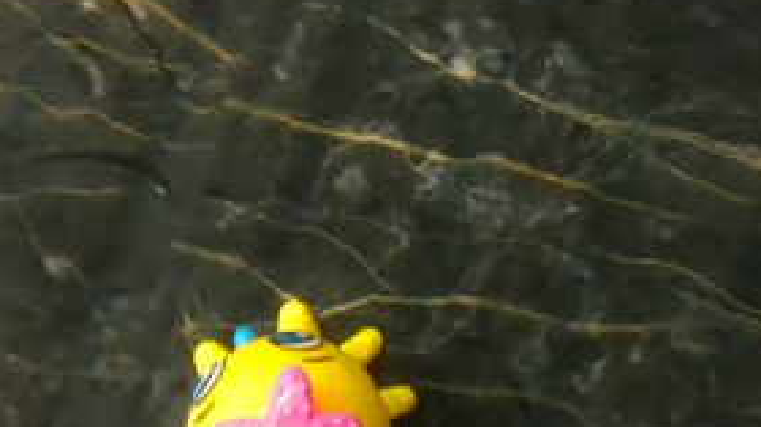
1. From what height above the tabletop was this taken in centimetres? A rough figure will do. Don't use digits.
thirty-one centimetres
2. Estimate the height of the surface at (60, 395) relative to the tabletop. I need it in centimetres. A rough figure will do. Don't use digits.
zero centimetres
